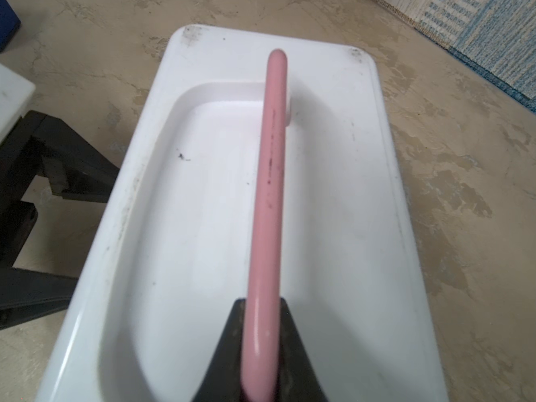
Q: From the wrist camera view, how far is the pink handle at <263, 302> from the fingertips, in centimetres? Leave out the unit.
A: 3.0
